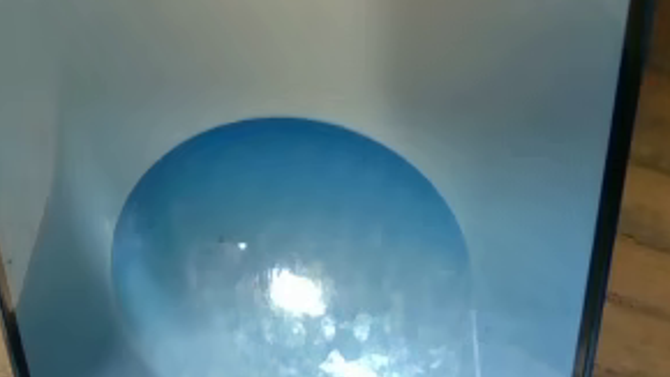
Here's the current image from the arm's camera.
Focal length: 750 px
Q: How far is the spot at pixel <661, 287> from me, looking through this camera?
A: 0.098 m.
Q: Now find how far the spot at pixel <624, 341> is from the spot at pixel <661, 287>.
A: 0.009 m.
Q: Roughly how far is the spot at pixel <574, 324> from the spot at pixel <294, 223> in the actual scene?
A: 0.037 m.
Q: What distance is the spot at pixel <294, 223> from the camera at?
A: 0.087 m.
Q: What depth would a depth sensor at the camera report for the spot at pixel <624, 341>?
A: 0.102 m.
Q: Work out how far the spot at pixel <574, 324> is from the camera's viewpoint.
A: 0.092 m.
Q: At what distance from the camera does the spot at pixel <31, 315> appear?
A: 0.095 m.
